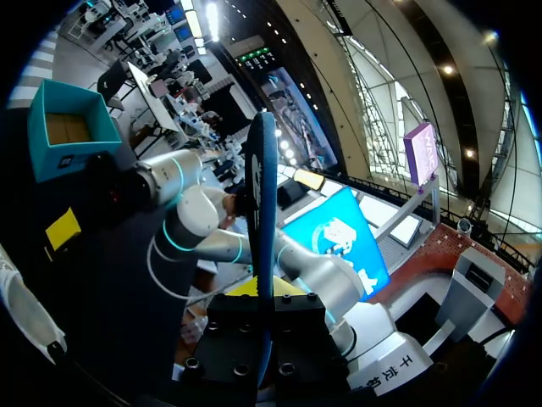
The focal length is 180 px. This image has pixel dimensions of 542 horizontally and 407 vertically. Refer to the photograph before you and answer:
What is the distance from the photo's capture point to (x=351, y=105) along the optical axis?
4.748 metres

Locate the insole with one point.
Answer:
(262, 203)

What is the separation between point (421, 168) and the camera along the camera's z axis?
144.7 centimetres

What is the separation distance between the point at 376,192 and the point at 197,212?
17.055ft

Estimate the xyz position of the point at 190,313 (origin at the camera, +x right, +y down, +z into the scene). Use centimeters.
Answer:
(-78.0, 103.8, 141.8)

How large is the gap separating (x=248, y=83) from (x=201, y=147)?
4185 mm

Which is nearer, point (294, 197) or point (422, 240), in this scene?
point (422, 240)

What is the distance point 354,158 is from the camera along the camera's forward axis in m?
5.645

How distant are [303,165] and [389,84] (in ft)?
14.207

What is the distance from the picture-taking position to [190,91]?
4.308m

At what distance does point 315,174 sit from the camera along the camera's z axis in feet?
18.999

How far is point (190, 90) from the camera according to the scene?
4.305m

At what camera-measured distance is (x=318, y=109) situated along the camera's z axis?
5.743 metres

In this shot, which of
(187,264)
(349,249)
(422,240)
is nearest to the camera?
(187,264)

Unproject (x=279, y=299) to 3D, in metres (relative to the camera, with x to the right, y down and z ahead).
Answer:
(0.004, 0.043, 0.076)

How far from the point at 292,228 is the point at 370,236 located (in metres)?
0.672

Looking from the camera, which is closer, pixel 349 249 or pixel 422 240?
pixel 349 249

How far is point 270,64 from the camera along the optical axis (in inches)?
211.93
